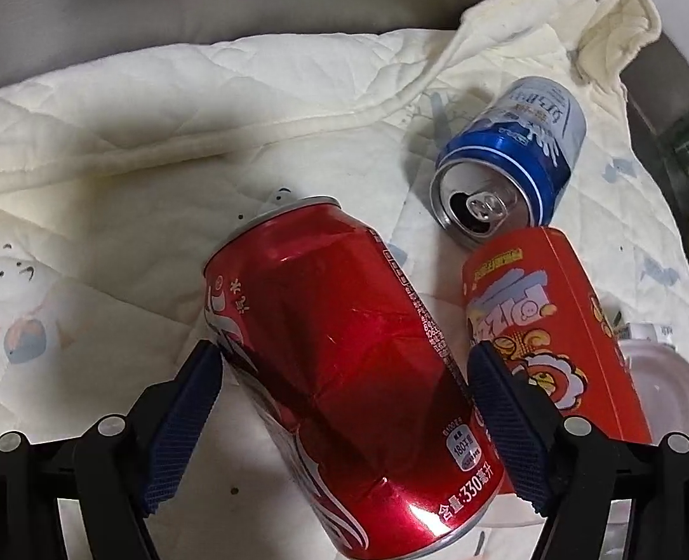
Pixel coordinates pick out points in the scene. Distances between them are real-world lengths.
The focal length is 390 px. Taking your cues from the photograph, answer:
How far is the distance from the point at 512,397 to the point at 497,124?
0.430 ft

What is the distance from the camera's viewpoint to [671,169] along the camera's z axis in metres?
0.409

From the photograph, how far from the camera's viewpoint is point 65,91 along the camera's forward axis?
122 mm

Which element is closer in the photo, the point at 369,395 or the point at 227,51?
the point at 369,395

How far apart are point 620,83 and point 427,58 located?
0.889 ft

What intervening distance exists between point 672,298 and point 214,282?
0.382 meters

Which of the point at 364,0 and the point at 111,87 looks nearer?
the point at 111,87

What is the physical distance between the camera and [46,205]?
0.131 m

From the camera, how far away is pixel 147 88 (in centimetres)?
14.2

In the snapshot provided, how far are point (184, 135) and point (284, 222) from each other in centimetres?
8.2

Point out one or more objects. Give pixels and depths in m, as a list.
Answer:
- blue-and-white can (514,158): 0.153 m
- orange-red snack tub (552,323): 0.129 m
- dented red cola can (342,374): 0.096 m
- cream quilted cloth (25,228): 0.125 m

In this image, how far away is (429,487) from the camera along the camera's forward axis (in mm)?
88

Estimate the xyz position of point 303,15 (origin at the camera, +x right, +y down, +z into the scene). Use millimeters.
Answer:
(-24, -150, 186)

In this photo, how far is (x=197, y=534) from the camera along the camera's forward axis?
11.7cm

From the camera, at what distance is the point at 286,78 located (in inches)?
6.97

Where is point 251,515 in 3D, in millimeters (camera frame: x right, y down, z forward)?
(-35, 90, 127)

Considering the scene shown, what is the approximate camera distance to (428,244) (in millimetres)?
193
